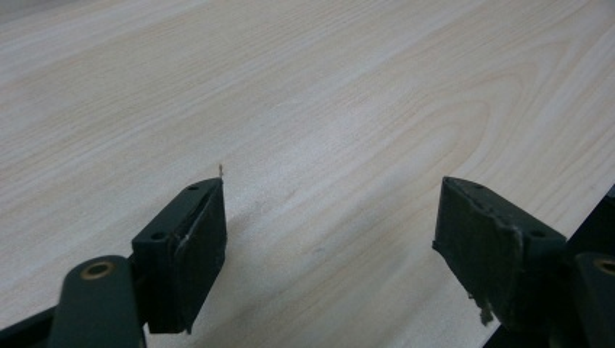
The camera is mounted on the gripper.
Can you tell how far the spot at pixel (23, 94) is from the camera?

12.6 centimetres.

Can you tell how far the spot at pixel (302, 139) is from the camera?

13.2 centimetres.

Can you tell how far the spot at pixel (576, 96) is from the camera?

16.1 centimetres.

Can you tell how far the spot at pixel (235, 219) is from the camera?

11.4 centimetres.

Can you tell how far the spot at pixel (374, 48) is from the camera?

15.9 centimetres.

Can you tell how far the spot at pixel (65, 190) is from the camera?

11.2 centimetres.

